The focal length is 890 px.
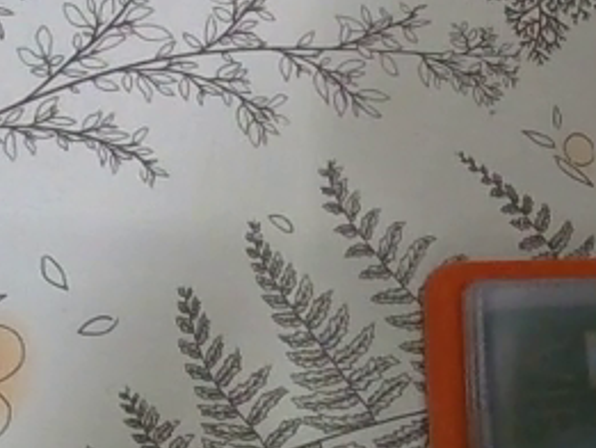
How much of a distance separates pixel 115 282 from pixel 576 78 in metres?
0.108

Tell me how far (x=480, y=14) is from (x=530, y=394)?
8.1 centimetres

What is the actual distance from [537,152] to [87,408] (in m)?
0.104

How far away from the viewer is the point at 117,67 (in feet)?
0.562

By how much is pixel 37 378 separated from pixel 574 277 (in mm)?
105

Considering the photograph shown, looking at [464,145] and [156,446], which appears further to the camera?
[464,145]

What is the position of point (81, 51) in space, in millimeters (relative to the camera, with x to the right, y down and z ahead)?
(-41, -33, 170)

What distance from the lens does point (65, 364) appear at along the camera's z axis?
0.160 metres

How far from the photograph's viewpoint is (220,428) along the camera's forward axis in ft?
0.539

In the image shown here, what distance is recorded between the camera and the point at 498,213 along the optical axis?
0.602ft

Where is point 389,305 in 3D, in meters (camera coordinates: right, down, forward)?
(0.018, 0.016, 0.175)

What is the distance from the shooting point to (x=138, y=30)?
173mm

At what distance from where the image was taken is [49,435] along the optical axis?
0.158 meters

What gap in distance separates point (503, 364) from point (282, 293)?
45 millimetres

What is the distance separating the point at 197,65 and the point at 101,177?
0.095 ft

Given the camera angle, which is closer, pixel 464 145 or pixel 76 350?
pixel 76 350

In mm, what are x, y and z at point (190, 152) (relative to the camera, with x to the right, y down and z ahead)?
(-20, -14, 172)

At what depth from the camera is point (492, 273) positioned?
17.8 cm

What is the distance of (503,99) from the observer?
0.618 ft

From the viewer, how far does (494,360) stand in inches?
6.71
